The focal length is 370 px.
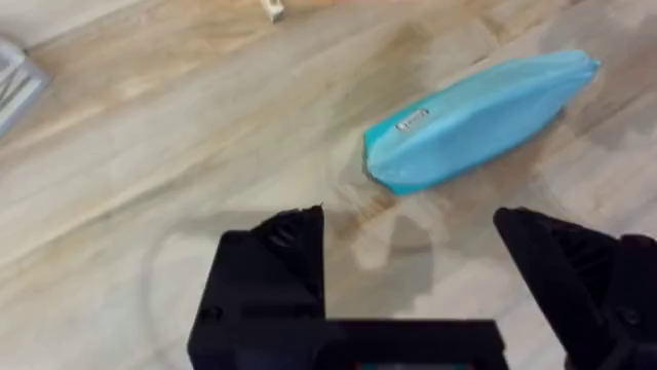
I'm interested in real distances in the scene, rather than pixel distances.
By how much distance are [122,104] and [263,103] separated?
136 millimetres

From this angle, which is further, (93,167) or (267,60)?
(267,60)

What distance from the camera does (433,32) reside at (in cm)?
42.3

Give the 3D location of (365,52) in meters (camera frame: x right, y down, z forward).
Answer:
(0.044, -0.148, 0.408)

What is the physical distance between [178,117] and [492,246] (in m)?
0.35

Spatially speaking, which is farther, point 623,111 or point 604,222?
point 623,111

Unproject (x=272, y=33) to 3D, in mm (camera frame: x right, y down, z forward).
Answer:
(-56, -165, 398)

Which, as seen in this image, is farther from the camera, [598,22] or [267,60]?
[598,22]

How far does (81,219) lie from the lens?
0.35 m

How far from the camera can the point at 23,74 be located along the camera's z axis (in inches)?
13.28

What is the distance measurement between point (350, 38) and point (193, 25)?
16.6 centimetres

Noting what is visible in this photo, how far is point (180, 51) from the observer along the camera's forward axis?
0.38 metres

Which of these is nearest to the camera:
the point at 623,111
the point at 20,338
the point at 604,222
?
the point at 20,338

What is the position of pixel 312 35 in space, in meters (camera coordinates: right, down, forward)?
(-0.014, -0.165, 0.403)

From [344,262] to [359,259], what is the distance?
1.6cm

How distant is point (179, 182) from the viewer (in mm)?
362

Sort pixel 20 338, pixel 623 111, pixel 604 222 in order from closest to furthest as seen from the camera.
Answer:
pixel 20 338
pixel 604 222
pixel 623 111

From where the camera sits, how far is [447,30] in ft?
1.40

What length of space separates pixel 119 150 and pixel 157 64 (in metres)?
0.10

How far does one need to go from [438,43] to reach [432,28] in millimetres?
19

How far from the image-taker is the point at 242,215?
1.197 ft

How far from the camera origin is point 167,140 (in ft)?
1.20

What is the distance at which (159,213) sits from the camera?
355 millimetres
